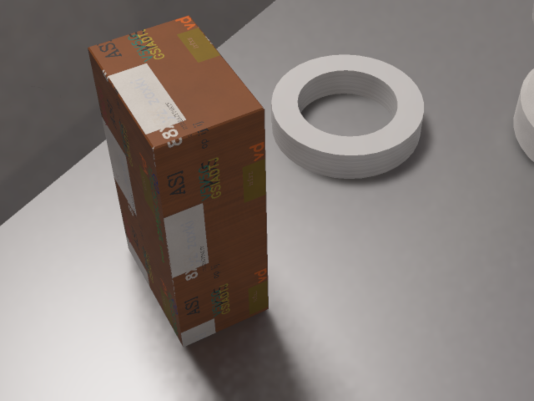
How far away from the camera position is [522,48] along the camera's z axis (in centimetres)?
74.6

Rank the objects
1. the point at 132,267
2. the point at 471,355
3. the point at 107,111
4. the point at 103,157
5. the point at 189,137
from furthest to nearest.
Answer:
the point at 103,157
the point at 132,267
the point at 471,355
the point at 107,111
the point at 189,137

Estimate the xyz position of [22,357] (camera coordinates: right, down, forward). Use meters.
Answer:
(-0.152, 0.098, 0.544)

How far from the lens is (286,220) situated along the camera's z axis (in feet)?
2.03

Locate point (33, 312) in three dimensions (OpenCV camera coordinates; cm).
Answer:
(-15.1, 7.3, 56.7)

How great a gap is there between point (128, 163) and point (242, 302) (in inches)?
4.67

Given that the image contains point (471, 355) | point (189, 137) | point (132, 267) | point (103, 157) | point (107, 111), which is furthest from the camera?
point (103, 157)

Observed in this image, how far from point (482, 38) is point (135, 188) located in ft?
1.28

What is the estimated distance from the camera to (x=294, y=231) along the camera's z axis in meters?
0.61

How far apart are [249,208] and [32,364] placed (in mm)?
174

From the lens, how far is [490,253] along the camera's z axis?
59.6cm

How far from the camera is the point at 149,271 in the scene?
0.56m

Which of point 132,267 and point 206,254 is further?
point 132,267

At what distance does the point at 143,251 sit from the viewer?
553mm

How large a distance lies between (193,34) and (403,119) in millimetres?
224

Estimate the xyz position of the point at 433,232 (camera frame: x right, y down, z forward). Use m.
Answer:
(0.116, 0.022, 0.609)

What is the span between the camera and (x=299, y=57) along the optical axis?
0.74 metres

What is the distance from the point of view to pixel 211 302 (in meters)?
0.53

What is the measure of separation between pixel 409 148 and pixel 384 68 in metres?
0.08

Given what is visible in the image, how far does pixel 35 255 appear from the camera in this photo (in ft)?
1.97

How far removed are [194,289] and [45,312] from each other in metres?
0.12

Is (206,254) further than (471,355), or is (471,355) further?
(471,355)
